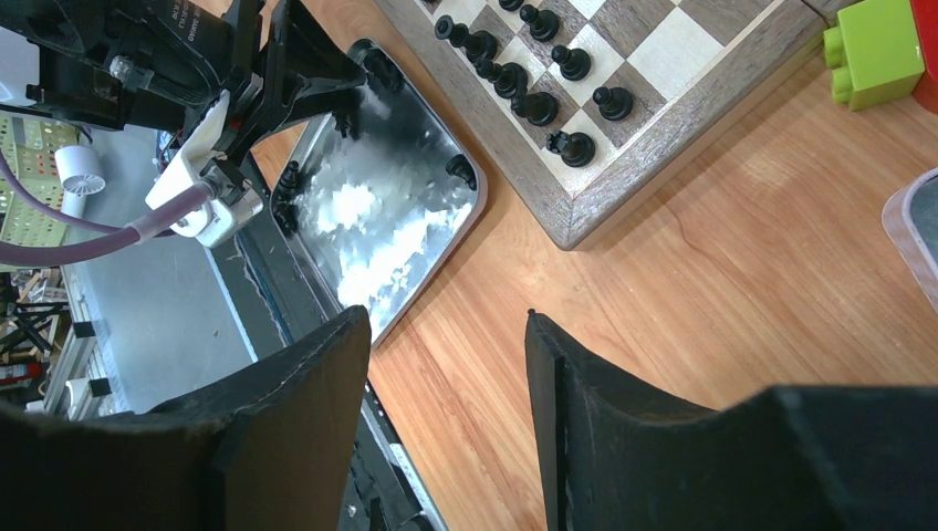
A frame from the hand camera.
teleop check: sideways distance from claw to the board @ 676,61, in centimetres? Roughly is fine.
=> right 10
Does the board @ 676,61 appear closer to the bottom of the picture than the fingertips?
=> no
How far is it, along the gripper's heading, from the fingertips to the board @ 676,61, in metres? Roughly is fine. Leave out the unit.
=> 0.13
